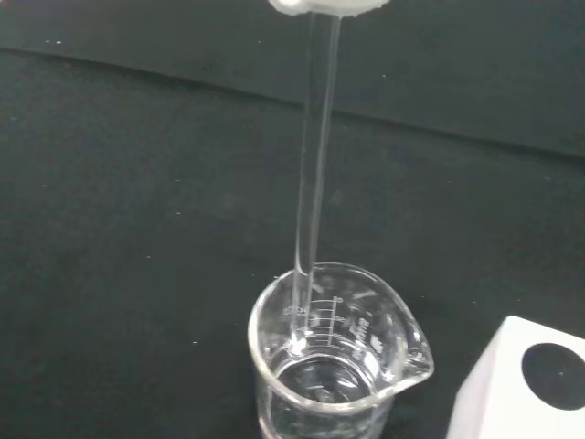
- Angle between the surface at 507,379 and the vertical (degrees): 72
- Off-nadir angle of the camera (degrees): 40
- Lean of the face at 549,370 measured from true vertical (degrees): 83
